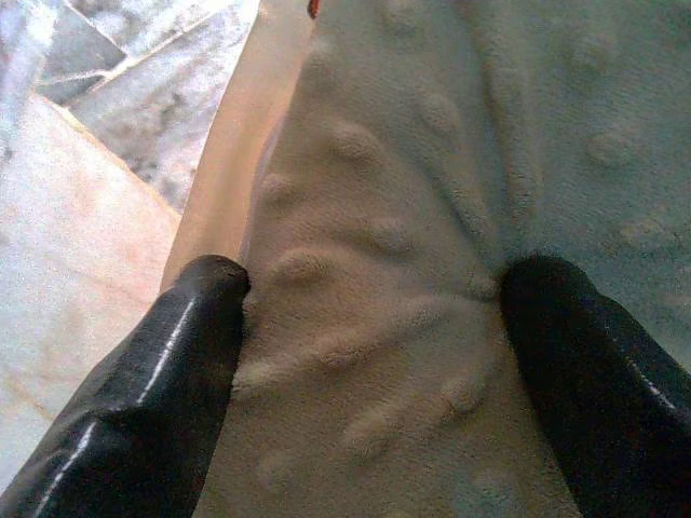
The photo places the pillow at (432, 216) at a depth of 9.2 centimeters.
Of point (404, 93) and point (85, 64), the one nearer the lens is point (404, 93).
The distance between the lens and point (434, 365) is 8.6 centimeters.
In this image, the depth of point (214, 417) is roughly 7.5 centimeters.
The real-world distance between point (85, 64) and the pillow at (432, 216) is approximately 57.4 centimeters.
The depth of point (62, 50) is 51.0 centimeters.
